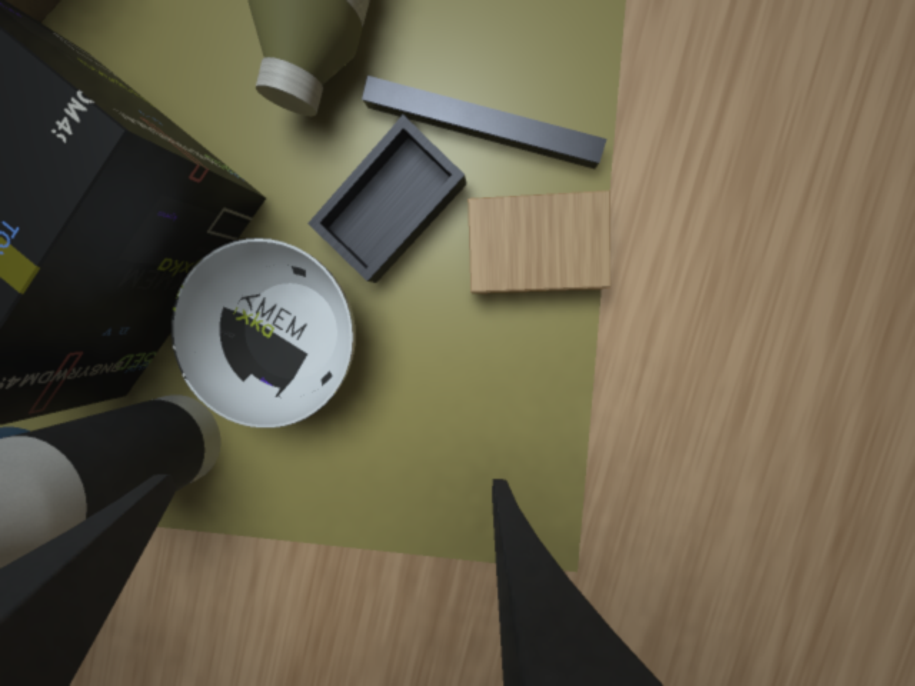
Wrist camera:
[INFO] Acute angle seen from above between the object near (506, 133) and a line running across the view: 16°
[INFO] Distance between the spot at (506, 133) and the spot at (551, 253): 6.9 centimetres
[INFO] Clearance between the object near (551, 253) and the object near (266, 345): 6.2 centimetres
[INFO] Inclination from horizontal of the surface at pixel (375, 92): 0°
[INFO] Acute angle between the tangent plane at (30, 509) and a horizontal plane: 63°
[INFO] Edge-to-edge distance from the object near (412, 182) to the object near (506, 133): 0.5 centimetres
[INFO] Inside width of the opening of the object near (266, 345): 9.4 centimetres
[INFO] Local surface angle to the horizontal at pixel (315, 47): 57°
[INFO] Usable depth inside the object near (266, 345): 3.3 centimetres
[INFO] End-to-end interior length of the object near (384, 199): 6.7 centimetres
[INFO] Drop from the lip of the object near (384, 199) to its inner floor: 1.4 centimetres
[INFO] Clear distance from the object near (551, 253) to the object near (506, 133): 1.6 centimetres
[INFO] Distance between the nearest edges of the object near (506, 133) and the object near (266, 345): 9.0 centimetres
